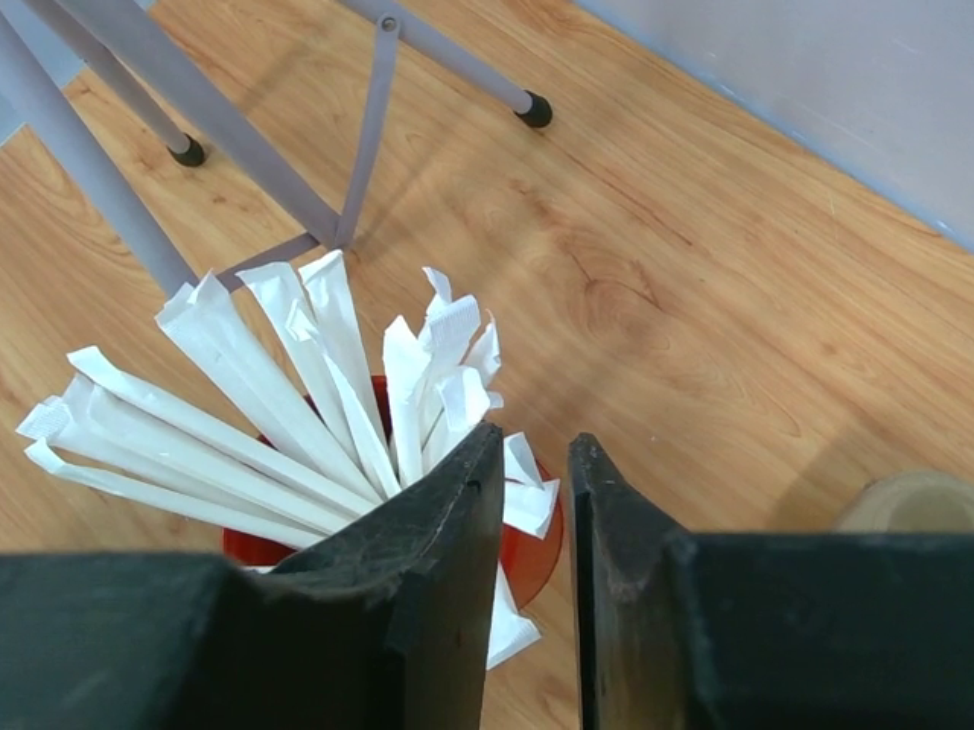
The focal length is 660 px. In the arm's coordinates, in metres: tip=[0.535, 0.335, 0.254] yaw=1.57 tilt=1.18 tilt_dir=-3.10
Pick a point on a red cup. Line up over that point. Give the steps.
Red cup: at (527, 554)
Going straight down, the gripper lands at: (589, 515)
Error right in the image ≈ -0.033 m
Error up in the image ≈ -0.022 m
Image right, in the arm's axes = (cos(yaw), sin(yaw)) = (cos(1.57), sin(1.57)) = (0.001, 1.000)
Image up, in the arm's axes = (-sin(yaw), cos(yaw)) = (-1.000, 0.001)
Move = error right × image right + error up × image up = -0.033 × (0.001, 1.000) + (-0.022) × (-1.000, 0.001) = (0.022, -0.033) m
Goal = tip + move = (0.535, 0.335) + (0.022, -0.033) = (0.557, 0.302) m
Distance to move = √(0.022² + (-0.033)²) = 0.040 m
Lined up before the move (within 0.02 m)? 0.040 ≥ 0.02, so no
